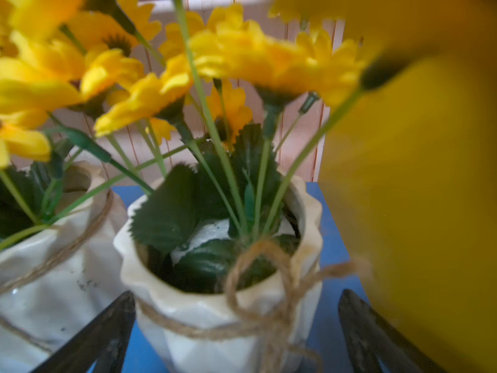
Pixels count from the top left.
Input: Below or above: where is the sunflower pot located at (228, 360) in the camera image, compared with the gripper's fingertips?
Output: The sunflower pot located at (228, 360) appears below the gripper's fingertips in the camera image.
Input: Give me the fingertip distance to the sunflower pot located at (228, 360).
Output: Something like 2.4 centimetres.
